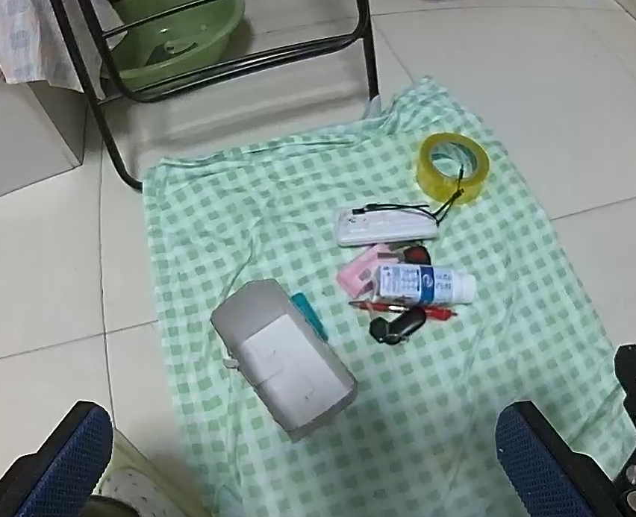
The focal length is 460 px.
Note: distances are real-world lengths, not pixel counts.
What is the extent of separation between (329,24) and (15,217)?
793 mm

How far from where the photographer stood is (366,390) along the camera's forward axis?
0.59m

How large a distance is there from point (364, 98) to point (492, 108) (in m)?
0.25

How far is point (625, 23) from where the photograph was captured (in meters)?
0.99

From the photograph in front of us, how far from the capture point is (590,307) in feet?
2.05

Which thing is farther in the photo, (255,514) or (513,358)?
(513,358)

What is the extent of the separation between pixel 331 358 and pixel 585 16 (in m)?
1.17

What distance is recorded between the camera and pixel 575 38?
3.082 ft

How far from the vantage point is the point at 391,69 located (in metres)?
0.88

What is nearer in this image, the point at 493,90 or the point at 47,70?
the point at 47,70

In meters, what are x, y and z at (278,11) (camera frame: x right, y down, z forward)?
(-0.091, -0.596, 1.000)

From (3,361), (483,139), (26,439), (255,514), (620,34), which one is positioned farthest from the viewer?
(620,34)

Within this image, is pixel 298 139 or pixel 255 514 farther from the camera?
pixel 298 139

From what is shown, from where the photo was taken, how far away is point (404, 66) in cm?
88.4

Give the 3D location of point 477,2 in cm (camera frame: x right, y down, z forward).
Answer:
(41.0, -65.5, 100.2)

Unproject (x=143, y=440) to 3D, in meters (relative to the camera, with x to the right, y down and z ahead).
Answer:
(-0.241, 0.252, 0.575)

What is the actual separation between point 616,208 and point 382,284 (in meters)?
0.48

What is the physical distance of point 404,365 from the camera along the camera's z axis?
23.94 inches

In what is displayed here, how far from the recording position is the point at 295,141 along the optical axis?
30.00 inches

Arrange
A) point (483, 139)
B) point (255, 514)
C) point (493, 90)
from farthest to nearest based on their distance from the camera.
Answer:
point (493, 90) → point (483, 139) → point (255, 514)

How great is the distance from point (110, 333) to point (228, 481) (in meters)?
0.29

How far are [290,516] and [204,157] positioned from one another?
560 mm

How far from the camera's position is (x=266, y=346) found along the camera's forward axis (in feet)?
1.73
